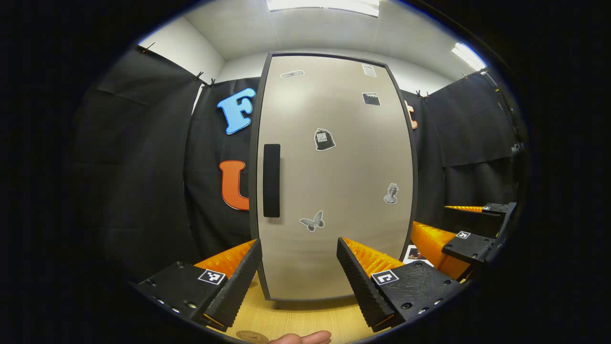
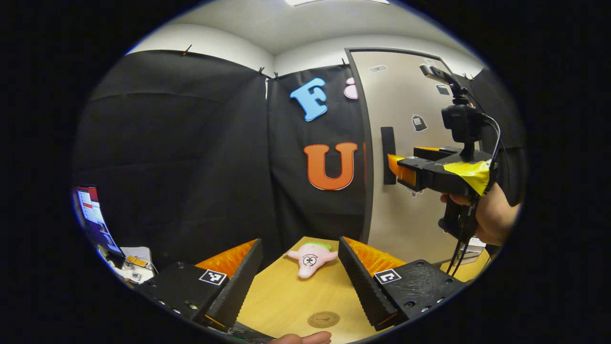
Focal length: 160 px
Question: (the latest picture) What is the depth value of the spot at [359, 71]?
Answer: 13.7 inches or so.

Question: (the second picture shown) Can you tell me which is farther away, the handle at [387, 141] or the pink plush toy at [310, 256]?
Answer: The pink plush toy is farther.

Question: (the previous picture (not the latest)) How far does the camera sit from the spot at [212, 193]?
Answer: Estimated at 29.6 inches.

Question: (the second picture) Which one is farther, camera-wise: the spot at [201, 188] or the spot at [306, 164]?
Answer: The spot at [306, 164], it's more distant.

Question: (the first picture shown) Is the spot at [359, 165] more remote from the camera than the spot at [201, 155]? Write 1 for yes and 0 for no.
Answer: 0

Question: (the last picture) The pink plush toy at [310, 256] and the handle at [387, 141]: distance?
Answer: Roughly 22.7 inches in a straight line.

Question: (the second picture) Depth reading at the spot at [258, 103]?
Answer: The camera is 36.6 inches from the spot at [258, 103].

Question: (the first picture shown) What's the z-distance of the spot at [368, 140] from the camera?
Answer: Looks like 12.8 inches.

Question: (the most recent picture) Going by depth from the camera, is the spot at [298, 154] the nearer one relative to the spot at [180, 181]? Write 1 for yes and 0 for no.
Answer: 0

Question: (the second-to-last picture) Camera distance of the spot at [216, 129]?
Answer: 32.2 inches or so.

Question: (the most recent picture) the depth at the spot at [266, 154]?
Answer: I'd say 38.6 inches.

